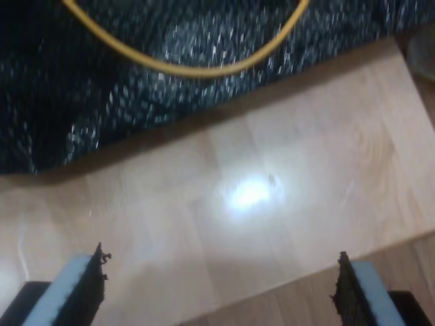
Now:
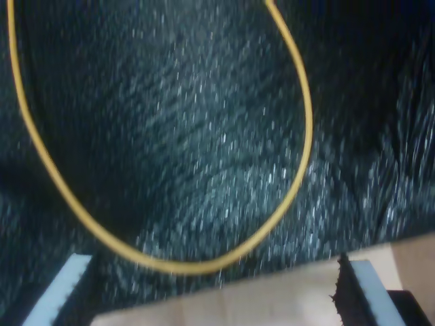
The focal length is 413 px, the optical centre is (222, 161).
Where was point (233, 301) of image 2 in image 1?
[262, 108]
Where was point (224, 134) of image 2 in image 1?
out of view
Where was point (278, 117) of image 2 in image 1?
out of view
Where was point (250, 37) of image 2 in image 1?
out of view
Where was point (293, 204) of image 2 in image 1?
out of view
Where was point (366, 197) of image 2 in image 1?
out of view
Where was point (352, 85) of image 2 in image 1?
out of view
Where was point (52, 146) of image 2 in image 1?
out of view
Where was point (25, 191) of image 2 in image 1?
[32, 24]
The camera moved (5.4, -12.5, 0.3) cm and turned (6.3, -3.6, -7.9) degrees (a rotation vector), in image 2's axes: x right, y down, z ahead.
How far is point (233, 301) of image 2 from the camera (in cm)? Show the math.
Same point in image 1: (262, 108)
Lens distortion: small
Corrected for the turn = (262, 108) rotated by (-6.3, 3.6, 7.9) degrees = (292, 161)
Parallax in y = 161 − 301 = -140 px
Pixels from centre = 161 − 161 = 0 px
Depth = (focal length × move down − pixels from centre × move ahead) / parallax = (413 × (-12.5) − 0 × 0.3) / (-140) = (-5162.5 − 0) / (-140) = -5162.5 / (-140) = 36.9 cm
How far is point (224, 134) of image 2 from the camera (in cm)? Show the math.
Same point in image 1: out of view, so can't triangulate
Estimated depth ≈ 38.5 cm
